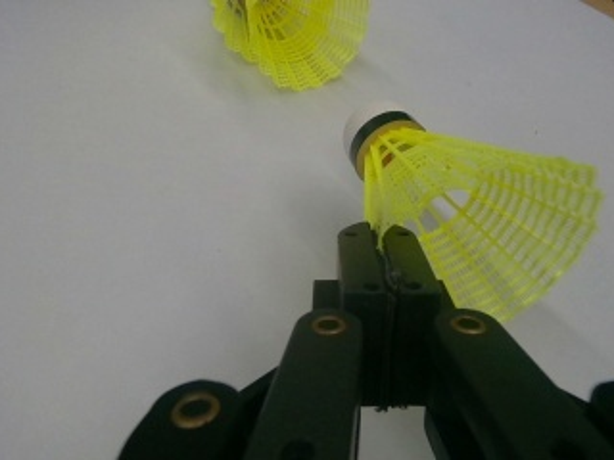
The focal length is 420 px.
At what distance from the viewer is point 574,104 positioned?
233mm

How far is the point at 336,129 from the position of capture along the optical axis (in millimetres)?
202

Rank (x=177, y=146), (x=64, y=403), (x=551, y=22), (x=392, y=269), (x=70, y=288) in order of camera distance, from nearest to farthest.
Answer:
1. (x=392, y=269)
2. (x=64, y=403)
3. (x=70, y=288)
4. (x=177, y=146)
5. (x=551, y=22)

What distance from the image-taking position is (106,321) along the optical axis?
138 millimetres

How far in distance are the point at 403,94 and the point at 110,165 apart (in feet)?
0.491

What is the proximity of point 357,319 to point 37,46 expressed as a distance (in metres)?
0.235

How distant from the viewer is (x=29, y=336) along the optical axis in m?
0.134

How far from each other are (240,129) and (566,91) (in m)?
0.197

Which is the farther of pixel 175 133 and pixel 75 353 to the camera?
pixel 175 133

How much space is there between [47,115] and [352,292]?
17.9 cm

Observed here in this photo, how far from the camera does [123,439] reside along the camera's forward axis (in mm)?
118

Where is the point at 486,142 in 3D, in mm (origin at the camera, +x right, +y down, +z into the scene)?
(91, -44, 206)

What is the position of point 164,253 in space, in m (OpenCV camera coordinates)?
(-0.051, 0.009, 0.154)

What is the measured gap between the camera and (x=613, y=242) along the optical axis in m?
0.172

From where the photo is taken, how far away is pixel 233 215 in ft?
0.547

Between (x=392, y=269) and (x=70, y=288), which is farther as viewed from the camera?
(x=70, y=288)

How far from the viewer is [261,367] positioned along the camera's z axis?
13.2 centimetres

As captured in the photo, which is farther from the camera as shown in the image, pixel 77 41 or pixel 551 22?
pixel 551 22

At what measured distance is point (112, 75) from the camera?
21.4 centimetres

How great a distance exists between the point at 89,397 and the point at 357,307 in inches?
3.60

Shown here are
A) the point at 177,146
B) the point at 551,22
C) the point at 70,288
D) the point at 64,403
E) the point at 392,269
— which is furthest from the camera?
the point at 551,22

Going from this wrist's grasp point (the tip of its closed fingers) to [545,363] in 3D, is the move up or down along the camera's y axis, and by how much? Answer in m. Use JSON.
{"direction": "down", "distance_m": 0.038}

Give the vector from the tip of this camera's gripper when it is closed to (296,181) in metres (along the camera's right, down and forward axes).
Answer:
(-0.021, -0.030, 0.069)

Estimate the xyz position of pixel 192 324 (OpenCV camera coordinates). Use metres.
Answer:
(-0.037, 0.031, 0.139)

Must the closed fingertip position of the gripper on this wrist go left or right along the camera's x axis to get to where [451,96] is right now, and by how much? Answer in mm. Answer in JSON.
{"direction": "right", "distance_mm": 64}

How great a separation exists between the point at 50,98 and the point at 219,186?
3.76 inches

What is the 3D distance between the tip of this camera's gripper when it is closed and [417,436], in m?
0.057
